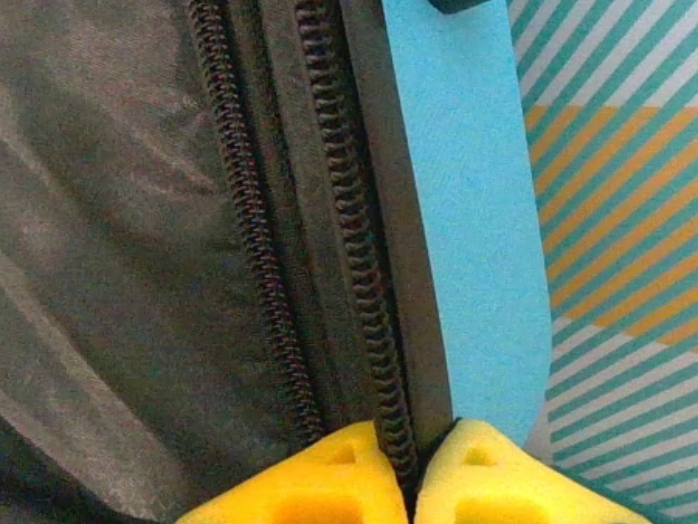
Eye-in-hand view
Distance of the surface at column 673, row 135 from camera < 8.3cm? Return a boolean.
false

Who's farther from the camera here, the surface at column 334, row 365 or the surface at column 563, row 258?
I'd go with the surface at column 563, row 258.

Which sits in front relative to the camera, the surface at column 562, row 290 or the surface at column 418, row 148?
It's the surface at column 418, row 148.

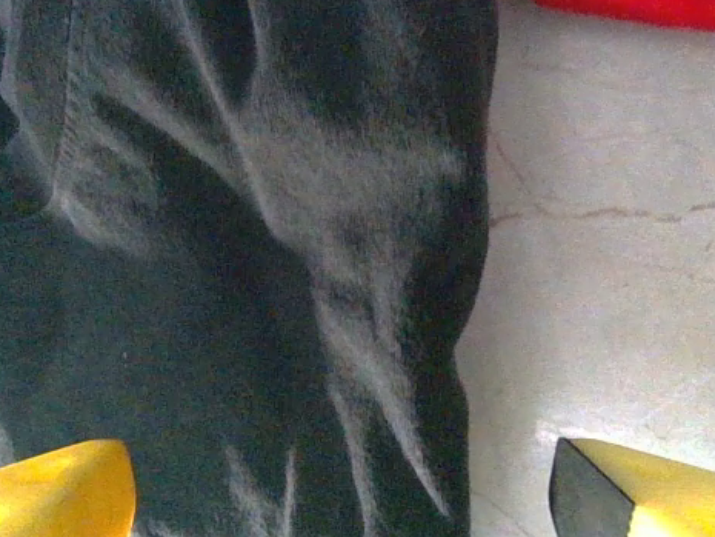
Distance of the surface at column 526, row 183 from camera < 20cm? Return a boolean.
true

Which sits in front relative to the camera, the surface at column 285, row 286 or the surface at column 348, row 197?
It's the surface at column 348, row 197.

